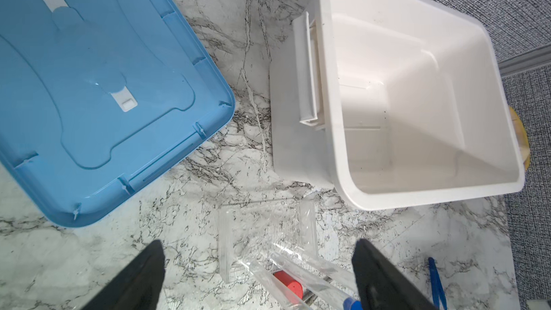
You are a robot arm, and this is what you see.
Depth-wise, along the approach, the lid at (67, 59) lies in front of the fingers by 21.2 cm.
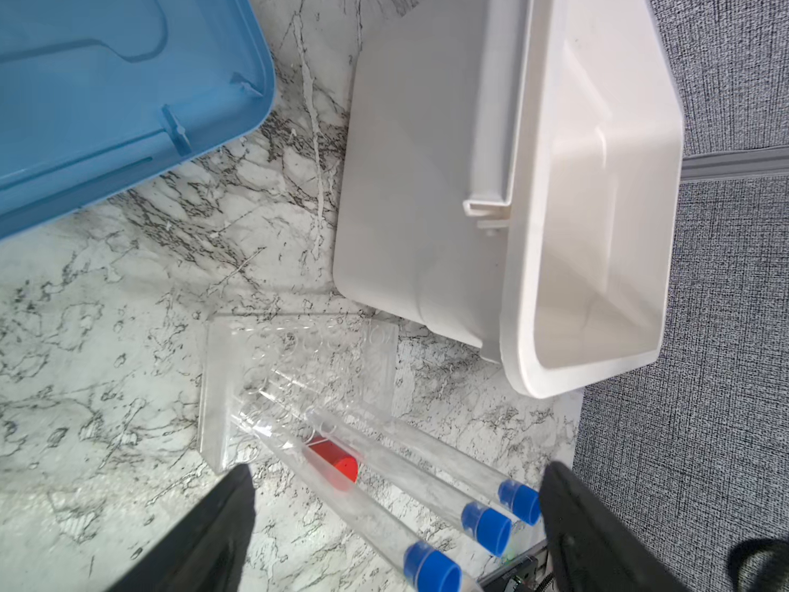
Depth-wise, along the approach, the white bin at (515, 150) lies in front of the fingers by 7.2 cm.
